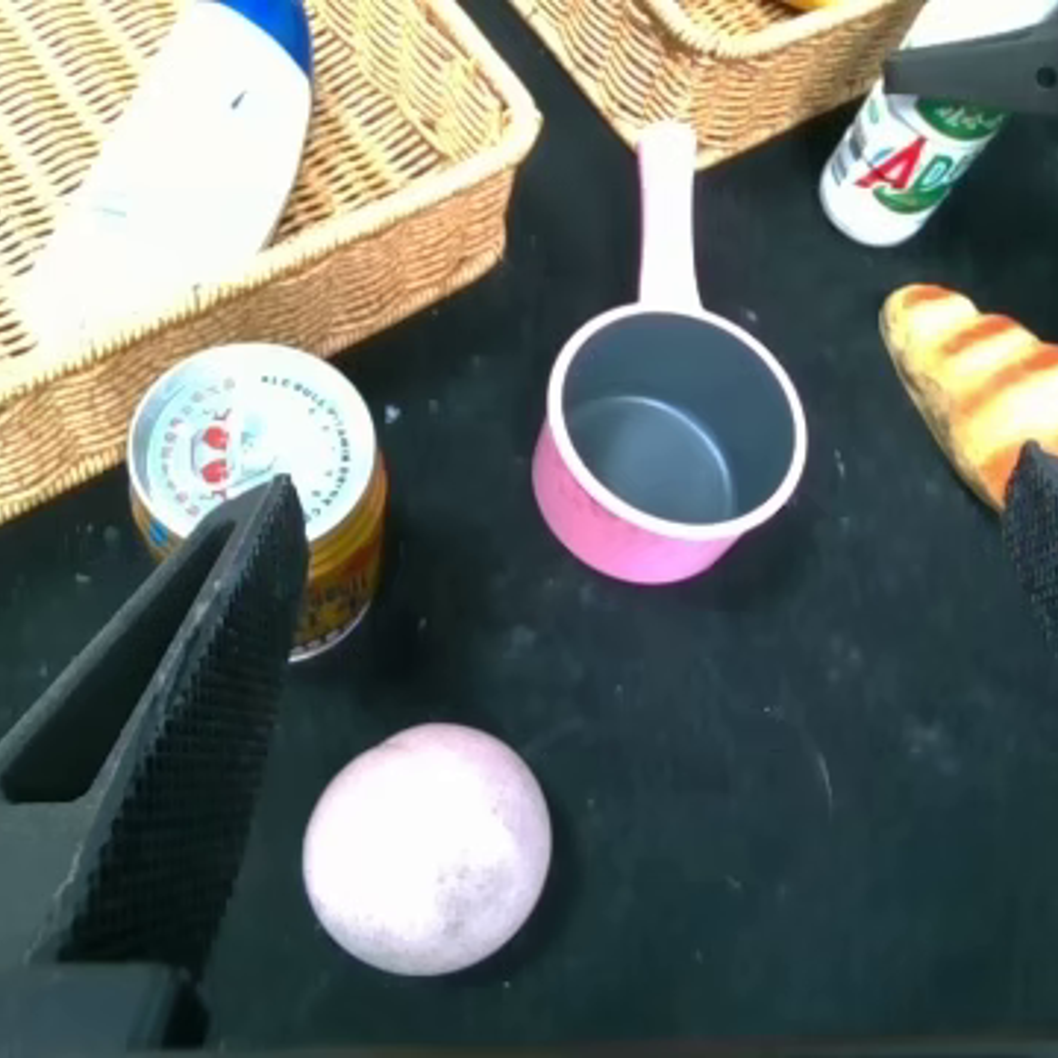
Does dragging the can seen at (x=254, y=412) rightward take it away from the middle of the image? Return JSON.
Answer: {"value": "no"}
When handing tools across in bottom-to-top image order, which of the can seen at (x=254, y=412) or the egg seen at (x=430, y=821) passes over first? Return JSON.
Answer: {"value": "the egg"}
After releasing the egg seen at (x=430, y=821), which way in the camera image should the wrist move to get to the can seen at (x=254, y=412), right or left? Return JSON.
Answer: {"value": "left"}
